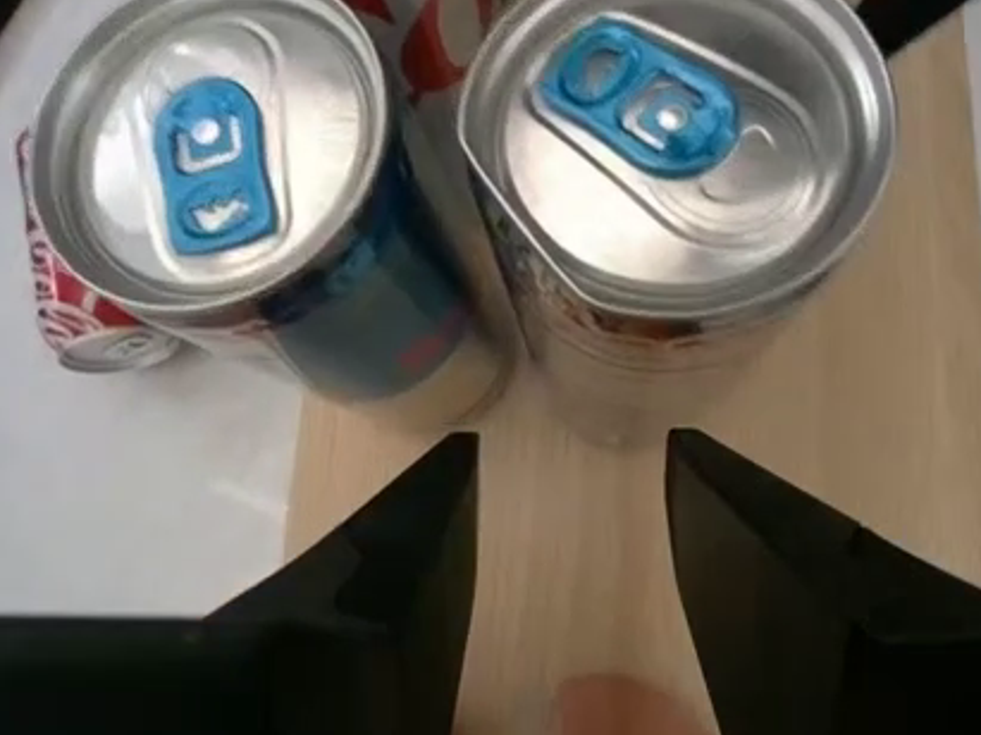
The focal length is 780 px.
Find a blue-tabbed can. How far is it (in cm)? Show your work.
Location: (235, 211)
Endpoints: (99, 288), (408, 161)
Size in pixels = √((408 − 99)² + (288 − 161)²) = 334 px
True size ≈ 4.4 cm
Depth = focal length × true size ÷ size in pixels = 780 × 4.4 ÷ 334 = 10.3 cm
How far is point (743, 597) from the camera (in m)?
0.077
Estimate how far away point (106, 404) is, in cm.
40.3
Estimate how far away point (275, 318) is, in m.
0.104
